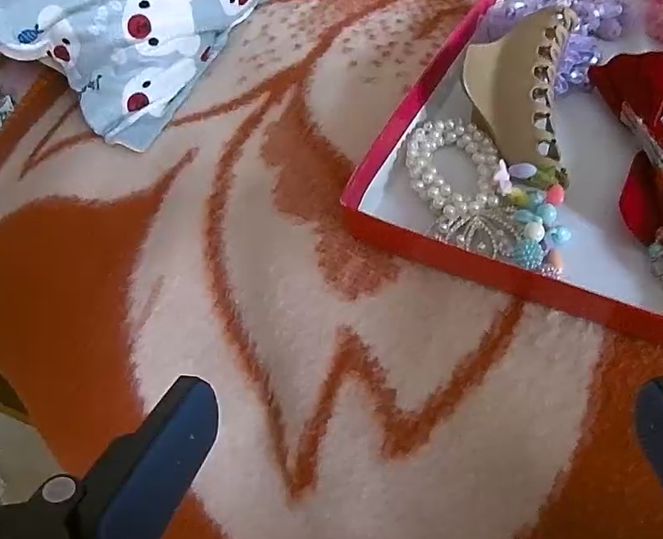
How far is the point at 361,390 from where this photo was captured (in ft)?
0.687

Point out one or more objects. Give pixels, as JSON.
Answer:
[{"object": "pearl bracelet", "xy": [446, 166]}]

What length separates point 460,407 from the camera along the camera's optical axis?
0.195m

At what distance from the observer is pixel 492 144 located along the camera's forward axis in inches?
9.63

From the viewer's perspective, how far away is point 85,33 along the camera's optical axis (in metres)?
0.323

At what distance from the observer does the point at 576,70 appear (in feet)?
0.823

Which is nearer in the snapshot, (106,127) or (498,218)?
(498,218)

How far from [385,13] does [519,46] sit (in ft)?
0.486

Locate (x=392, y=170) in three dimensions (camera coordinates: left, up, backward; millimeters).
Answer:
(-31, 52, -258)

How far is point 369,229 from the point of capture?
0.777ft

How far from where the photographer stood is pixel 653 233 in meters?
0.200

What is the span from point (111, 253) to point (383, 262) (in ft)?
0.586

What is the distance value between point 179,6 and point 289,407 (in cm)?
30.1

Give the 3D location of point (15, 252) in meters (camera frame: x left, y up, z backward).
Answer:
(0.251, 0.008, -0.341)

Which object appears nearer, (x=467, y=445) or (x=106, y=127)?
(x=467, y=445)

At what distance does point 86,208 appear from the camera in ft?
1.091

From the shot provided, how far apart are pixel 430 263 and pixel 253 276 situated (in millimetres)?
92

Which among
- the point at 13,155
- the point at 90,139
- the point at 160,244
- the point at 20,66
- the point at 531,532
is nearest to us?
the point at 531,532
